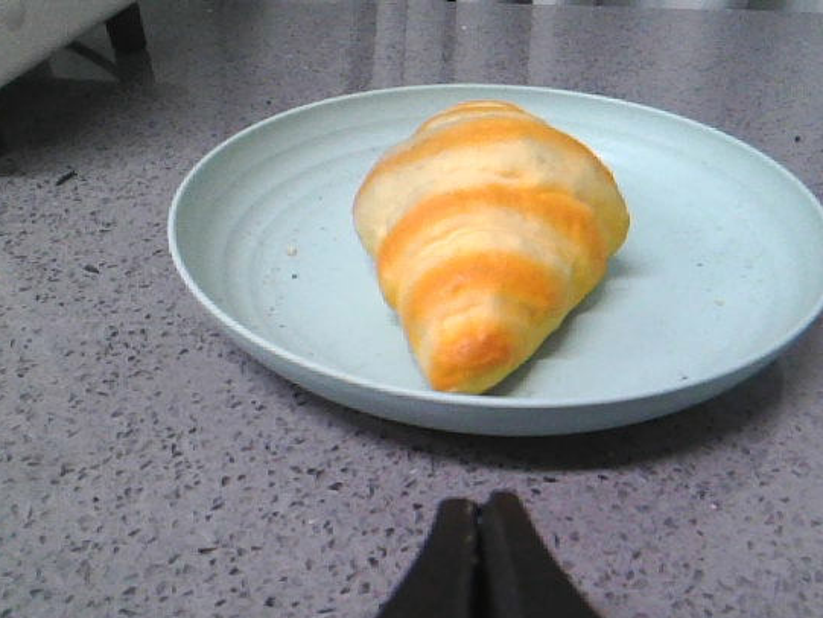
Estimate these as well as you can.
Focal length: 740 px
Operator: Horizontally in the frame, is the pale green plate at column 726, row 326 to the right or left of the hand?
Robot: right
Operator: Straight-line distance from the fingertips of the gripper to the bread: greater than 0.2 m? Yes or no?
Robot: no
